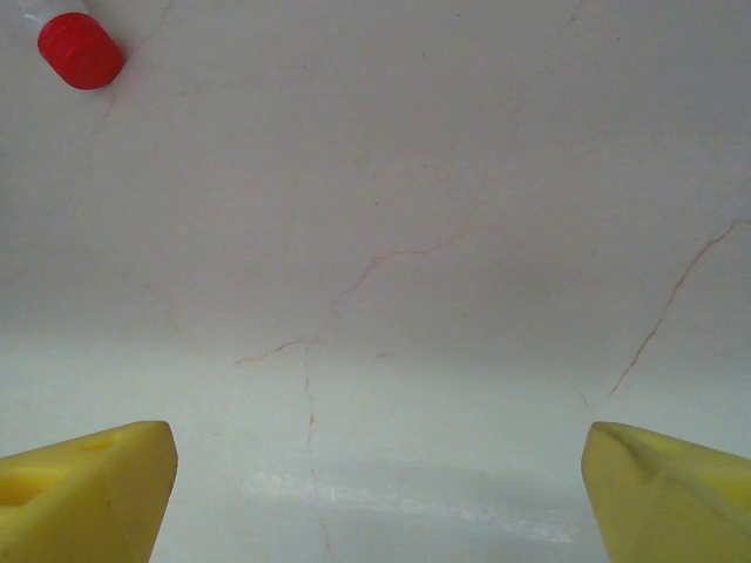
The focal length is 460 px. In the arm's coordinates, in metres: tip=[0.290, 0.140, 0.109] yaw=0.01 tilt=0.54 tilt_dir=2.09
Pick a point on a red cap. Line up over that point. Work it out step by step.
Red cap: pixel (74, 43)
Spot straight below the gripper: (446, 366)
Error right in the picture: about -0.165 m
Error up in the picture: about 0.140 m
Picture right, in the arm's axes = (cos(yaw), sin(yaw)) = (cos(0.01), sin(0.01)) = (1.000, 0.010)
Picture up, in the arm's axes = (-sin(yaw), cos(yaw)) = (-0.010, 1.000)
Move = error right * picture right + error up * picture up = -0.165 * (1.000, 0.010) + 0.140 * (-0.010, 1.000) = (-0.166, 0.138) m
New position = tip + move = (0.290, 0.140) + (-0.166, 0.138) = (0.124, 0.278) m
Length of the move = sqrt((-0.166)^2 + 0.138^2) = 0.216 m
Lined up before the move (within 0.02 m)? 0.216 >= 0.02, so no
